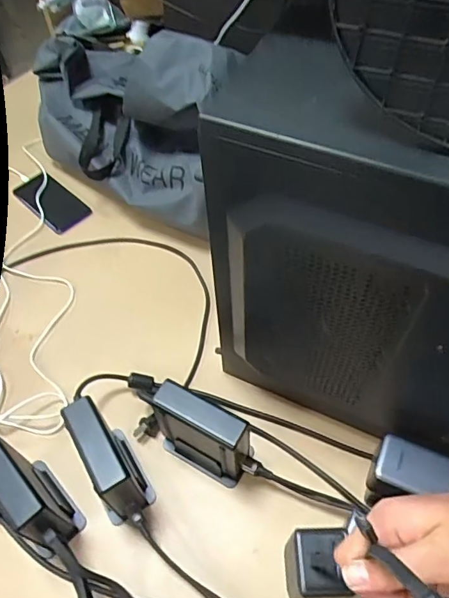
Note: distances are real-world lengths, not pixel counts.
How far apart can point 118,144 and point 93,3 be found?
0.448 meters

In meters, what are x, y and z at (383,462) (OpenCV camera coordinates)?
(0.162, 0.167, 0.499)

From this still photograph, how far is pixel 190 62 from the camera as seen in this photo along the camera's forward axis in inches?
27.97

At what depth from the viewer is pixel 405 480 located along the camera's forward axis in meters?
0.484

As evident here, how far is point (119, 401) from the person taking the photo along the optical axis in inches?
25.99

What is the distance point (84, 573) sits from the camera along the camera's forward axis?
484 mm

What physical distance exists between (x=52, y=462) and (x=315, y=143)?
0.507 m

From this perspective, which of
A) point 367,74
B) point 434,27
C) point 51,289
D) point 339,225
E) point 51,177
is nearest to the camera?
point 434,27

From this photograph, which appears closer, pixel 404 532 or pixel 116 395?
pixel 404 532

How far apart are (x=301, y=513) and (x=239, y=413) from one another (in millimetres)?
142

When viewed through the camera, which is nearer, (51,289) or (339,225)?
(339,225)

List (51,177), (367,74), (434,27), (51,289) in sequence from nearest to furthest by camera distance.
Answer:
(434,27)
(367,74)
(51,289)
(51,177)

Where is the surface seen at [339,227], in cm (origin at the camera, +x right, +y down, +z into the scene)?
(8.4, -5.2, 35.6)

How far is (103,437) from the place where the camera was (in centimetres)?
51.3

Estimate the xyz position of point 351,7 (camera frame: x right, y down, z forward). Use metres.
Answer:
(0.074, -0.171, 0.284)

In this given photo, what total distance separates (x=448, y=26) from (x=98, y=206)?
2.337 feet

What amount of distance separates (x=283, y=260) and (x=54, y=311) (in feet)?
1.467

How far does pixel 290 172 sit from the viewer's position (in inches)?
13.48

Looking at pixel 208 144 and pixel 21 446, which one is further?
pixel 21 446

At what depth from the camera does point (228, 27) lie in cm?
80.7

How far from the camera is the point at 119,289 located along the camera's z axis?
30.63 inches

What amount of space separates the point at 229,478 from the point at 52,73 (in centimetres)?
78.0

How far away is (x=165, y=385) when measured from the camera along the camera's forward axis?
1.746 feet
